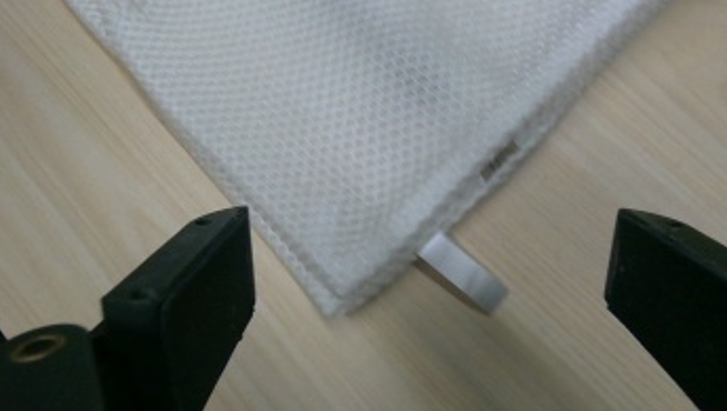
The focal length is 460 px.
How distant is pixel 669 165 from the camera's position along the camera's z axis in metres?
0.15

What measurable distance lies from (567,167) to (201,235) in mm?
122

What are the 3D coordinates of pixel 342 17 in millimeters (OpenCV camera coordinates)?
(-8, -72, 176)

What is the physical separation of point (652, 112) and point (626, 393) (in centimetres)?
9.3

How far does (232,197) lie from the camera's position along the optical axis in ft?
0.56

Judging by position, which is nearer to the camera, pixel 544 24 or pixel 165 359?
pixel 165 359

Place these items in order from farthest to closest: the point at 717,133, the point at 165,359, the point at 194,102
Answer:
the point at 194,102 > the point at 717,133 > the point at 165,359

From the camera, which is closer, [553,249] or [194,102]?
[553,249]

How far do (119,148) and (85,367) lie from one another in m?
0.15

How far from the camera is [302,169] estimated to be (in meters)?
0.17

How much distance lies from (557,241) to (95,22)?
202 millimetres

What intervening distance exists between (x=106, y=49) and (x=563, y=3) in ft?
0.59

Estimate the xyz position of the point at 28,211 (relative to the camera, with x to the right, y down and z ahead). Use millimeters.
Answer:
(-131, 2, 186)

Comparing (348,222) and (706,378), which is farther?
(348,222)

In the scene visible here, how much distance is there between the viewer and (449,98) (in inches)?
6.39

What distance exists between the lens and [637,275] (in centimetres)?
8.5

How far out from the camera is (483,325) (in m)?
0.15

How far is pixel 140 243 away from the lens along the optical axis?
17.6 cm

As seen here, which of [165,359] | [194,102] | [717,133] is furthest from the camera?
[194,102]

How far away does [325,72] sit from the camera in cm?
17.3

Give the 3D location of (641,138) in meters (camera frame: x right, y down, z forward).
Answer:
(0.095, -0.023, 0.150)

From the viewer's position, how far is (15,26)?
0.20 meters

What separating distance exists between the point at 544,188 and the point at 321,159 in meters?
0.08
